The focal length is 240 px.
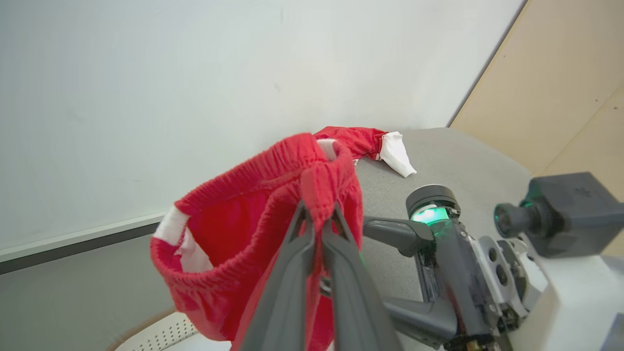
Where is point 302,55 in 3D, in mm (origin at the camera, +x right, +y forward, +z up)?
(-28, 641, 356)

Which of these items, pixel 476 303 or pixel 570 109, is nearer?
pixel 476 303

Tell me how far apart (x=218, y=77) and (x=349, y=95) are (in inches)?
18.76

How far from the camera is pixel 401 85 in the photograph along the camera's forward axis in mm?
1020

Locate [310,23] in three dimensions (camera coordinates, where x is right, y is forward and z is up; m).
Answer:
(-0.005, 0.598, 0.418)

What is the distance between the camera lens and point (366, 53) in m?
0.780

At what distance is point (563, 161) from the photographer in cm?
113.2

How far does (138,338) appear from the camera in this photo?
38.0cm

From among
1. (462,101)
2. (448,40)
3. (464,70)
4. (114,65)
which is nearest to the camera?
(114,65)

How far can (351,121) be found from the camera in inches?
37.60

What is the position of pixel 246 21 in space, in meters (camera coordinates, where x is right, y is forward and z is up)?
(-0.143, 0.506, 0.360)

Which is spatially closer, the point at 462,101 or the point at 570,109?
the point at 570,109

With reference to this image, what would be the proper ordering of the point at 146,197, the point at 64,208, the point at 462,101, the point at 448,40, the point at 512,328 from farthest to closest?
the point at 462,101 > the point at 448,40 > the point at 146,197 > the point at 64,208 > the point at 512,328

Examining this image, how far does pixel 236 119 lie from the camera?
2.093 ft

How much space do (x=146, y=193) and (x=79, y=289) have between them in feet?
0.870

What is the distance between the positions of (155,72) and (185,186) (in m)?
0.309

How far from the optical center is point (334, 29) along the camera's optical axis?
0.650 metres

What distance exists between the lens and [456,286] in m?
0.139

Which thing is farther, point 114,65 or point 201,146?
point 201,146

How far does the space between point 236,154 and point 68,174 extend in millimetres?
378

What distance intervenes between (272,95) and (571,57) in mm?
1367

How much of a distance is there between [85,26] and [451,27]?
3.986 feet

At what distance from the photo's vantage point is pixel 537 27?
1.129m
